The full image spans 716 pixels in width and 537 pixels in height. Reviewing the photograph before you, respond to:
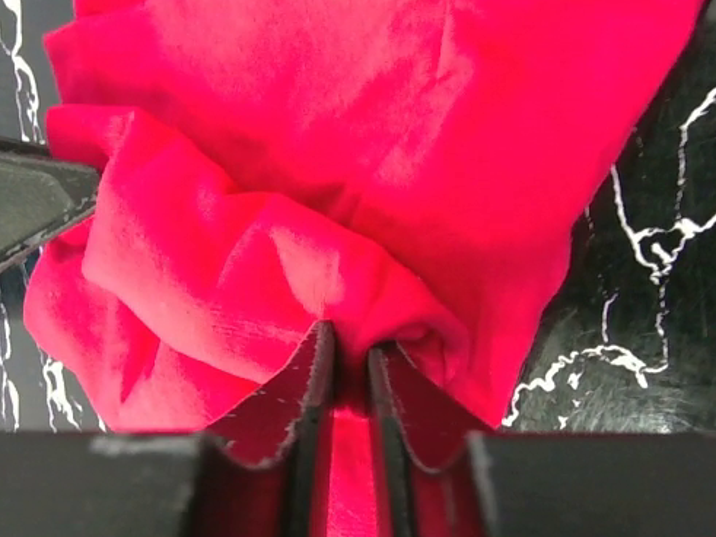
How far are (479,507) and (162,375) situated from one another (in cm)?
16.3

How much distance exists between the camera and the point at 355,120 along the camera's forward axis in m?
0.166

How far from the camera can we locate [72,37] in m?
0.215

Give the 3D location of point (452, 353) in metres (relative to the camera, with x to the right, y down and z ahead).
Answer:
(0.023, 0.021, 0.142)

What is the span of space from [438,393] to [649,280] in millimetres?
81

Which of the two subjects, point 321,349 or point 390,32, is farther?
point 390,32

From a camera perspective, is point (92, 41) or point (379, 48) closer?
point (379, 48)

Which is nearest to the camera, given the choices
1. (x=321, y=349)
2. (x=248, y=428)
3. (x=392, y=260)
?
(x=248, y=428)

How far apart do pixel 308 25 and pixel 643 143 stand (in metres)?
0.099

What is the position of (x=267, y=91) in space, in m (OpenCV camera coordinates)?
(-0.029, -0.056, 0.180)

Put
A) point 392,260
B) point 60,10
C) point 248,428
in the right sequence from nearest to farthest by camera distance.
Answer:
point 248,428, point 392,260, point 60,10

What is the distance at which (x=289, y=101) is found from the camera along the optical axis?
17.7 cm

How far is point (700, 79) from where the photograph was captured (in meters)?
0.132

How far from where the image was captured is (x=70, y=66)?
218 mm

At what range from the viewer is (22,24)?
268mm

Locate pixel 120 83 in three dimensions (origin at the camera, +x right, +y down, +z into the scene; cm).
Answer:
(-8.8, -6.8, 20.8)

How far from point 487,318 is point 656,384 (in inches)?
1.96

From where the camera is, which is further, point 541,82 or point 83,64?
point 83,64

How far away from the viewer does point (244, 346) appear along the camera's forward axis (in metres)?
0.152

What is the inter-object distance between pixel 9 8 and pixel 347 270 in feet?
0.817

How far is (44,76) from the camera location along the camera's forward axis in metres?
0.268

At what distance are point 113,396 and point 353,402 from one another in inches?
4.36

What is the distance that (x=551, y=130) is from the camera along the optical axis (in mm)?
134
